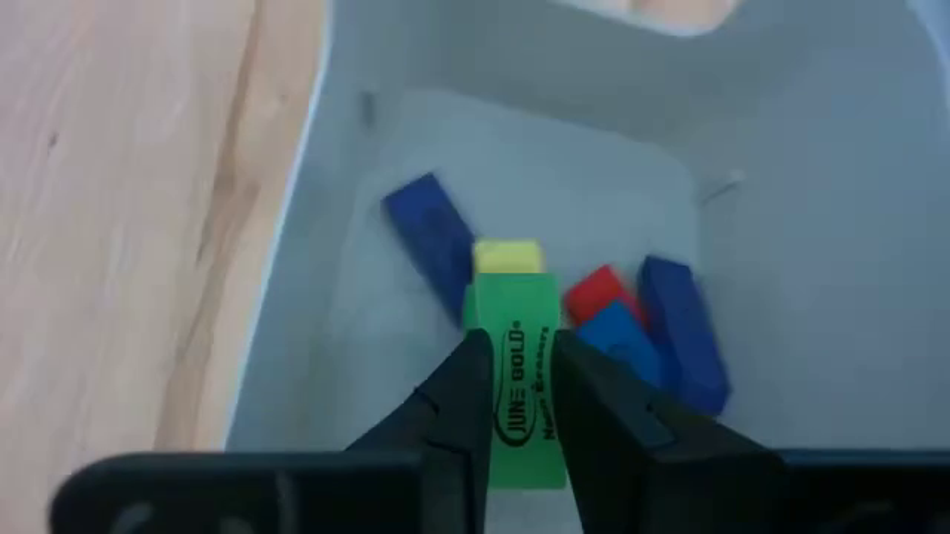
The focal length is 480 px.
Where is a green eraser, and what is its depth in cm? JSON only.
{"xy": [512, 301], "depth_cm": 11.1}
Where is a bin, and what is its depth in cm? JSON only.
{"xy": [734, 149], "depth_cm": 15.7}
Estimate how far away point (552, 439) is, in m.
0.101
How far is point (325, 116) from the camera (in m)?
0.099
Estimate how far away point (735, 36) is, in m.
0.131
